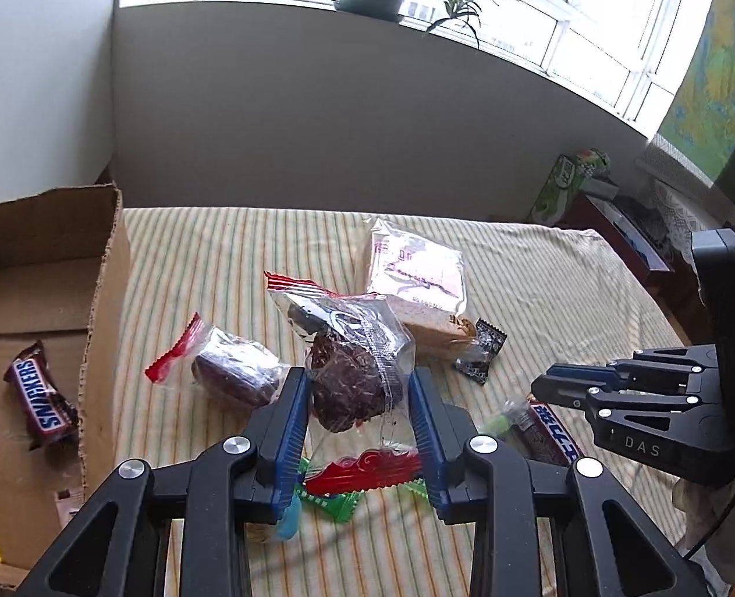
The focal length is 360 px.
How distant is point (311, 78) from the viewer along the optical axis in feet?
1.905

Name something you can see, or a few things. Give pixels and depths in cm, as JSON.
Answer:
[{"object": "open cardboard box", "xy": [105, 305], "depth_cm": 15.7}, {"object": "brown cake", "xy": [349, 387], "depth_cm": 11.4}]

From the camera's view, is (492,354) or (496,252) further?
(496,252)

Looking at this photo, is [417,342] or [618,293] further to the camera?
[618,293]

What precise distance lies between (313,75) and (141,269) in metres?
0.529

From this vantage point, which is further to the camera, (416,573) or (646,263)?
(646,263)

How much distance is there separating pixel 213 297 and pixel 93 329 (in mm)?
111

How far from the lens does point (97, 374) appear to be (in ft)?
0.442

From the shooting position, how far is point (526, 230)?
418mm

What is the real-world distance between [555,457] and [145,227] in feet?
1.181

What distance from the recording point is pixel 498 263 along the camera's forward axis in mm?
356

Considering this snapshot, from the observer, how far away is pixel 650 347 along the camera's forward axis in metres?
0.321

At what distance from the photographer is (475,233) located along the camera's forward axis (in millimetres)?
386

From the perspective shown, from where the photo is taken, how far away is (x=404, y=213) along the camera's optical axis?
2.892 ft

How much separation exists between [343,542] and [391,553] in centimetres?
2.6

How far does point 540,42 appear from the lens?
1229 millimetres

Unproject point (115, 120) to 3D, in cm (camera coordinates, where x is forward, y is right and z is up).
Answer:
(51.6, -50.2, 34.9)

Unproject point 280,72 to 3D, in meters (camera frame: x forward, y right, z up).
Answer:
(0.557, -0.162, 0.420)
